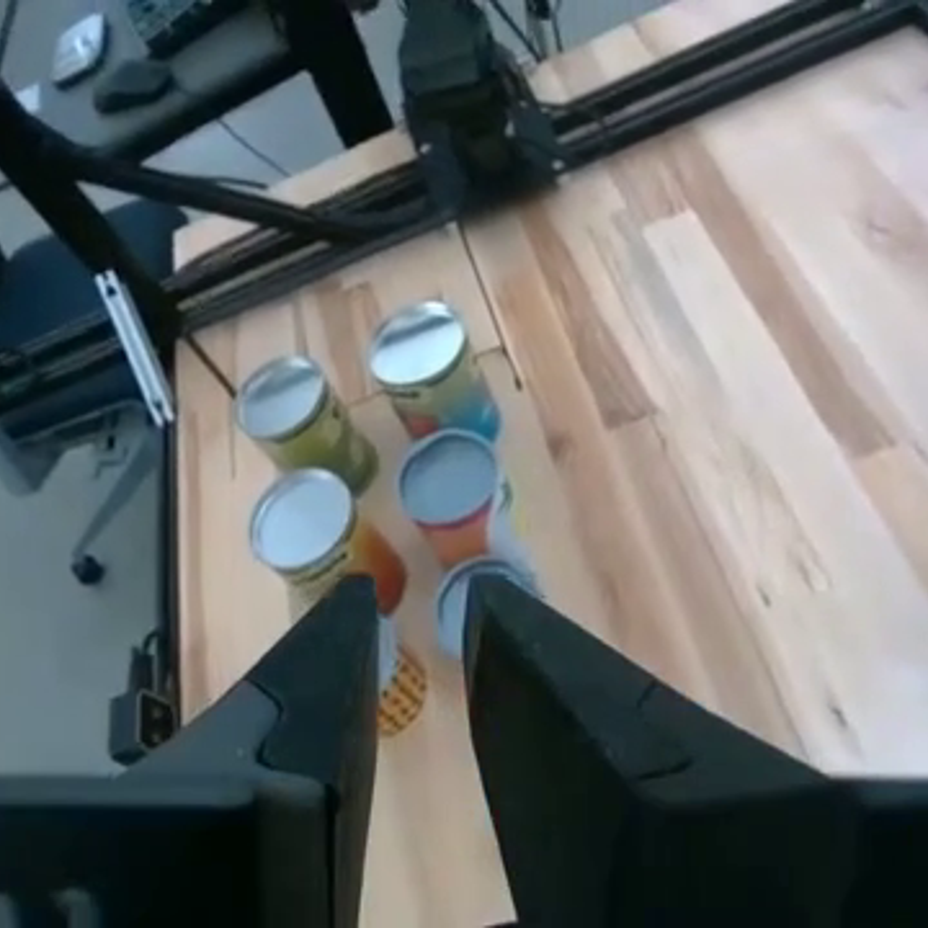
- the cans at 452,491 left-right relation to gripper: Right
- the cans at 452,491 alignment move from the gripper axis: Right: 5 centimetres; down: 13 centimetres
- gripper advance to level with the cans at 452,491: 36 centimetres
